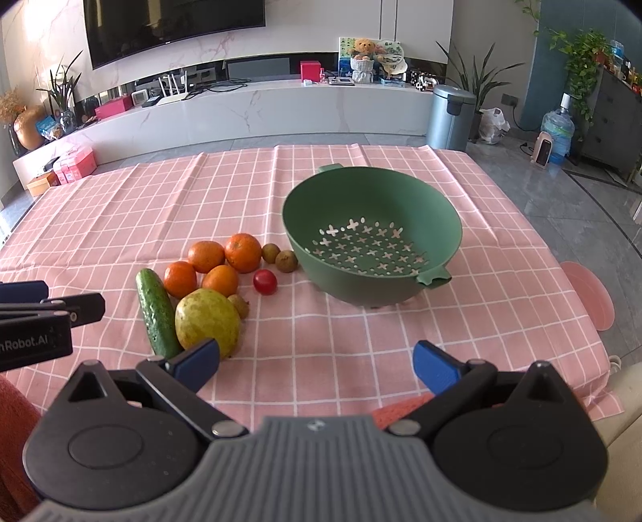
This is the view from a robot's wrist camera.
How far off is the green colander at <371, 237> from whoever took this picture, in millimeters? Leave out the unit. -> 409
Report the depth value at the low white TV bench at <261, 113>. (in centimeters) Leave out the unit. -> 157.8
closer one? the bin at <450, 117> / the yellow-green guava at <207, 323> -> yellow-green guava
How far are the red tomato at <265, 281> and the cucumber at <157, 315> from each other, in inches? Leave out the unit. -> 4.9
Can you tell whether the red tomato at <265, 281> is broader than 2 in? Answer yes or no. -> No
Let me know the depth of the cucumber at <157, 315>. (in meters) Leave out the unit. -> 0.273
